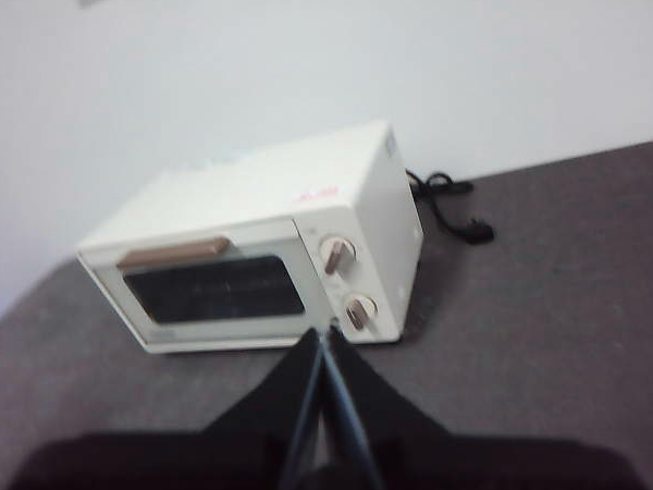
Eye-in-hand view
The spot at x=534, y=7 lies at roughly 68.4 cm from the camera.
The spot at x=85, y=335 lies at roughly 82.2 cm from the camera.
The spot at x=249, y=168 lies at roughly 61.7 cm from the camera.
The spot at x=452, y=384 lies at roughly 49.3 cm from the camera.
